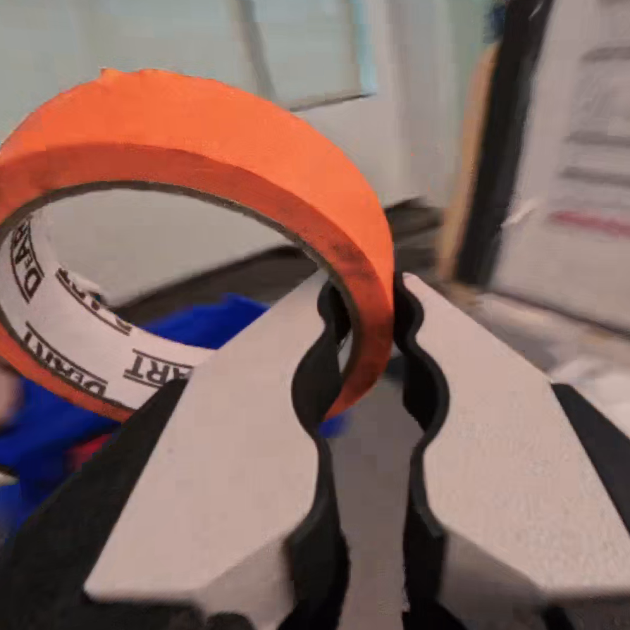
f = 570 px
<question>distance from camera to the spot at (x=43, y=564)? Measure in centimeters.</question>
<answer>7.1</answer>
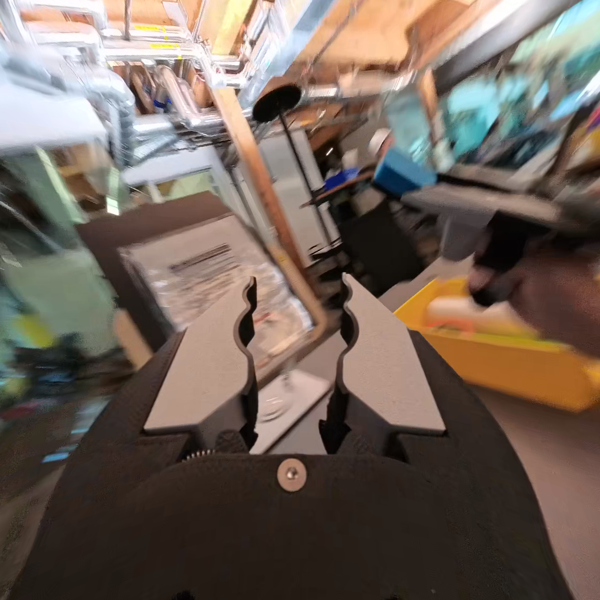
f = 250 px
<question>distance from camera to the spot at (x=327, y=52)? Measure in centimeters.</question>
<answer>373.9</answer>
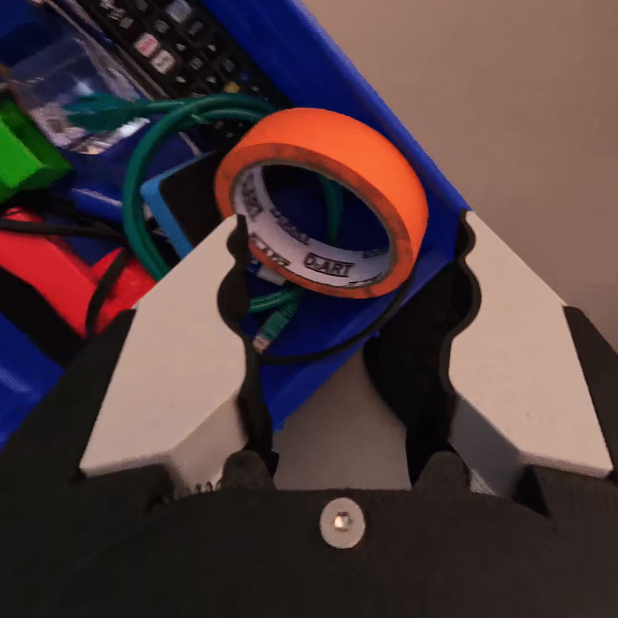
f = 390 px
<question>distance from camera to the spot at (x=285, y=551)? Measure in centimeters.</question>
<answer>5.3</answer>
